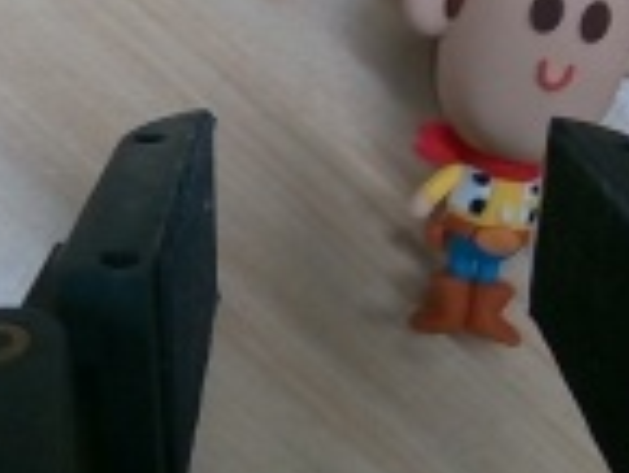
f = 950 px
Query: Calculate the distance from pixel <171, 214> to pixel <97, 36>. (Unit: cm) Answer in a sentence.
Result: The direct distance between pixel <171, 214> and pixel <97, 36> works out to 5.5 cm.
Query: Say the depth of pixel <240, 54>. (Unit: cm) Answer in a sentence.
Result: Relative to the camera, pixel <240, 54> sits at a depth of 13.1 cm.
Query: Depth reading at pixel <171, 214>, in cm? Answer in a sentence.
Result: The z-distance from the camera to pixel <171, 214> is 8.2 cm.
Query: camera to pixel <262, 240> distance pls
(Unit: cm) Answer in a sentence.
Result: Along the camera's viewing axis, pixel <262, 240> is 13.4 cm out.
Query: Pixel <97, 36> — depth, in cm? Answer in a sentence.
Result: The distance from the camera to pixel <97, 36> comes out to 12.7 cm.
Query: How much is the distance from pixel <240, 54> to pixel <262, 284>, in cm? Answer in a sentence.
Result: Between pixel <240, 54> and pixel <262, 284>, the distance is 3.3 cm.
